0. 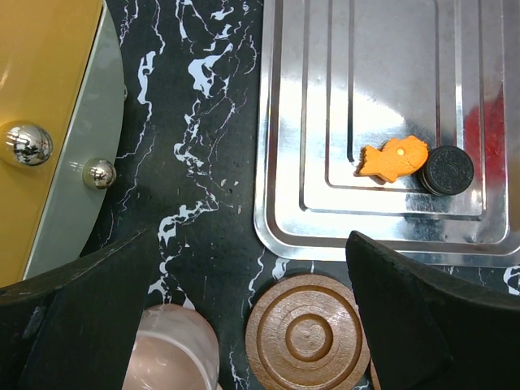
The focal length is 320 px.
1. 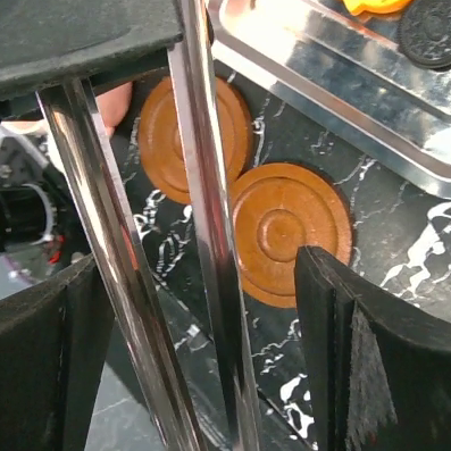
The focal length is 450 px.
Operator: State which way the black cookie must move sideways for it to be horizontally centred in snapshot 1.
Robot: Left
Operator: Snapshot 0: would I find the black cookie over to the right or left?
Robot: Right
